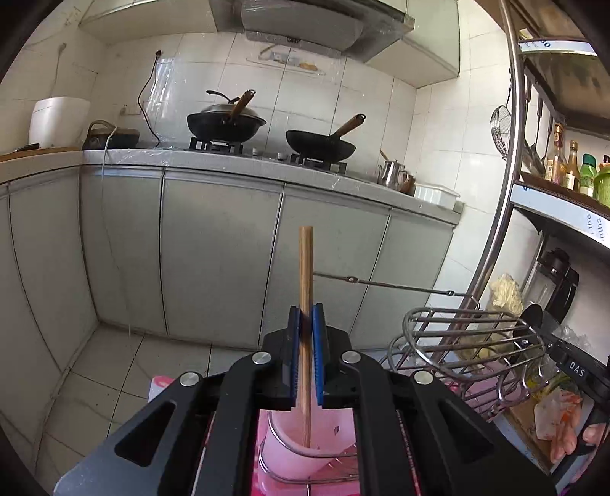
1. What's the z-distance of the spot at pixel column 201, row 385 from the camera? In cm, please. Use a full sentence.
Looking through the camera, the spot at pixel column 201, row 385 is about 6.5 cm away.
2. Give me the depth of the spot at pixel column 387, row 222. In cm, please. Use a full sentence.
Along the camera's viewing axis, the spot at pixel column 387, row 222 is 83.5 cm out.
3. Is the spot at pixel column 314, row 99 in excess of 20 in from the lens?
yes
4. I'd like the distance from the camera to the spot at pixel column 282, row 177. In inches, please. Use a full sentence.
The camera is separated from the spot at pixel column 282, row 177 by 27.4 in.
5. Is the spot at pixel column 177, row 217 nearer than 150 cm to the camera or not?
yes
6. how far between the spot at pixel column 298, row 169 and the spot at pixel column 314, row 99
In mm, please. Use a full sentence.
Going straight from the spot at pixel column 298, row 169 to the spot at pixel column 314, row 99 covers 728 mm.
